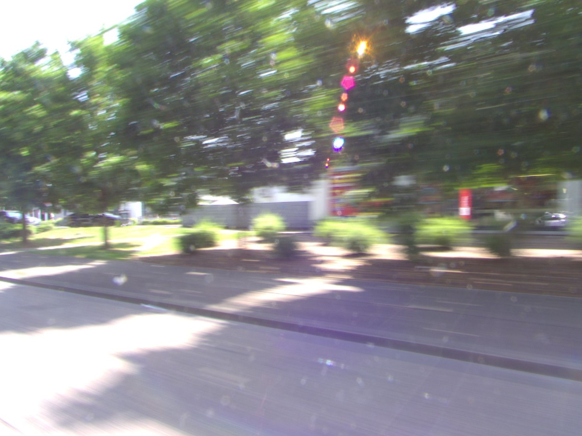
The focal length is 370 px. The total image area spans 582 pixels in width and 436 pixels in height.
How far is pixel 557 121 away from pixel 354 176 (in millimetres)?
4243

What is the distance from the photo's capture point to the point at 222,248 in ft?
48.3

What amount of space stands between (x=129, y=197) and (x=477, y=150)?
42.6 feet

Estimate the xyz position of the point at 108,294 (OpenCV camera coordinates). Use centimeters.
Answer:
(-377, 152, 787)

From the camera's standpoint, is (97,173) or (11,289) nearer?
(11,289)

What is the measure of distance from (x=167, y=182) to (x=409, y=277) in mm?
9276

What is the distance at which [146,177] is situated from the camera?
619 inches

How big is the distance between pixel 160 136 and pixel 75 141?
201 inches

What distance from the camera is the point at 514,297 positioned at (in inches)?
240

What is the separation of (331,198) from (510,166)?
12252 millimetres

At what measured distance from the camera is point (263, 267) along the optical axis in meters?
10.1

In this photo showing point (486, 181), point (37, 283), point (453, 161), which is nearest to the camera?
point (453, 161)

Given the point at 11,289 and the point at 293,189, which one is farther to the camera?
the point at 293,189

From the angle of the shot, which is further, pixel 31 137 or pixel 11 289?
pixel 31 137

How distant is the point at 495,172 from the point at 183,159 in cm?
875

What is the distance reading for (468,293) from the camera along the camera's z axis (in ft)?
21.2

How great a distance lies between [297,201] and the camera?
24.1 meters

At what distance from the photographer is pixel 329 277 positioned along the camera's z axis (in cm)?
851

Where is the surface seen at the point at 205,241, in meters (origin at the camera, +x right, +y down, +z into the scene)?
(-3.52, 0.94, 15.61)

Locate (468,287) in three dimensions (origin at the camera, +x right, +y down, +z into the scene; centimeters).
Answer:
(344, 129, 705)

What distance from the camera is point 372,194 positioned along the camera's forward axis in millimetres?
9493

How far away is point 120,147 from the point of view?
36.3ft

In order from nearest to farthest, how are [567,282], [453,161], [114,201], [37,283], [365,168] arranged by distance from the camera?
[453,161]
[567,282]
[365,168]
[37,283]
[114,201]
